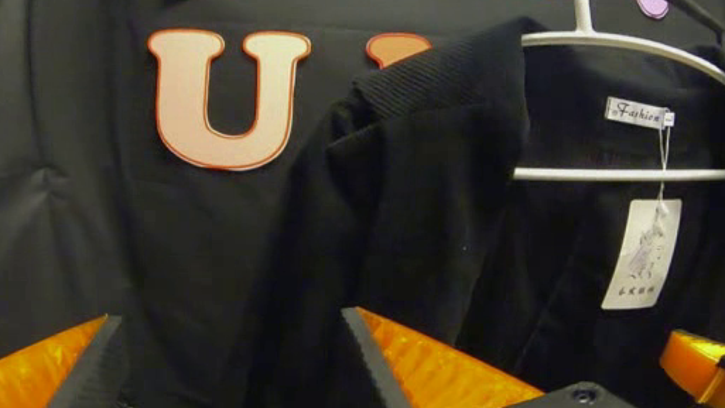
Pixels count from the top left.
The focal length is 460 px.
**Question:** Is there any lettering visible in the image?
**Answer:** Yes, lettering is visible in the image.

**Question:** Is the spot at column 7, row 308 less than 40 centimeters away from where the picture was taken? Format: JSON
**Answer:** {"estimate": false}

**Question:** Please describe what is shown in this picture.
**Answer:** A black garment with a paper tag hangs on a white hanger in front of a dark backdrop bearing a pale letter U, with orange and black gripper parts visible along the lower edge.

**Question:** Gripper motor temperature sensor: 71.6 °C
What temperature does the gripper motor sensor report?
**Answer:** The gripper motor sensor reports a temperature of 71.6 °C.

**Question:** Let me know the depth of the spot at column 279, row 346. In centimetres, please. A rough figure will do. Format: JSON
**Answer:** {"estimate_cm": 32}

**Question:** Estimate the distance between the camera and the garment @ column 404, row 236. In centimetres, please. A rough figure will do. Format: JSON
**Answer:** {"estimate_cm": 27}

